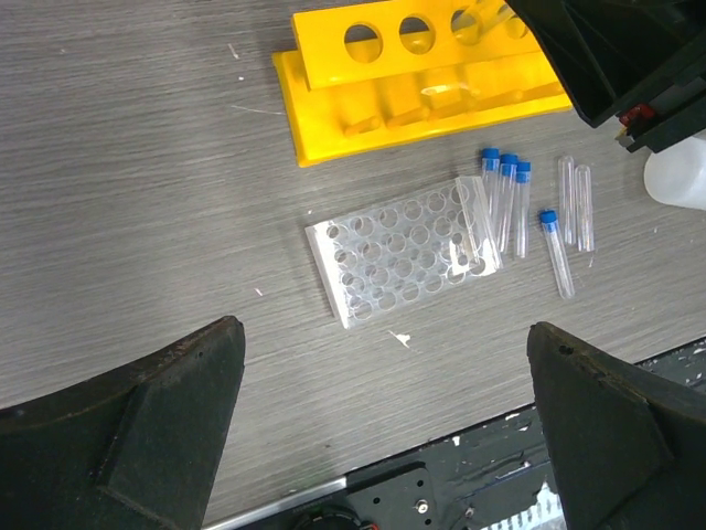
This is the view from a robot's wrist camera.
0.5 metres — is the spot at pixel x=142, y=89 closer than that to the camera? yep
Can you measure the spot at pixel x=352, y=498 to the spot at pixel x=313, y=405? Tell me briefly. Close to 0.088 metres.
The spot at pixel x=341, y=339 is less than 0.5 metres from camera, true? yep
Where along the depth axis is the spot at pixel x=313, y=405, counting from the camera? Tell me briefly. 0.382 metres or so.
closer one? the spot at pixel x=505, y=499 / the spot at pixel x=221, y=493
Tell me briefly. It's the spot at pixel x=221, y=493.
